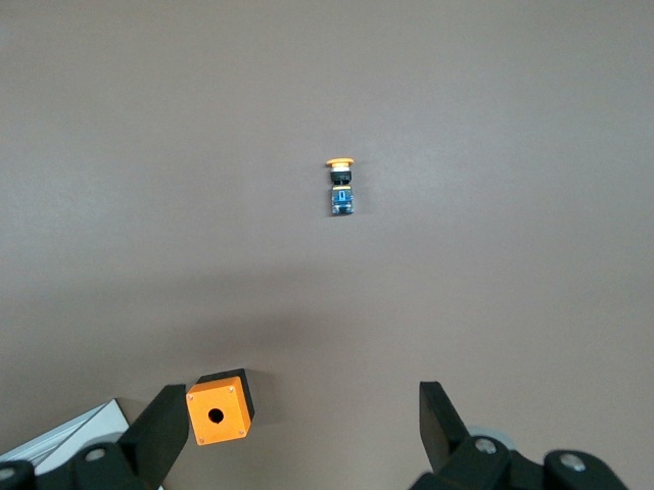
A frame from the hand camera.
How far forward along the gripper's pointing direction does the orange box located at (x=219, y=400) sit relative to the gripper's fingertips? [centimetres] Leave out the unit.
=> 36.8
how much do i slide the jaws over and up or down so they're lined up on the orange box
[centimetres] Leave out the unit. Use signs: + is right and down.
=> -14.0, 20.0
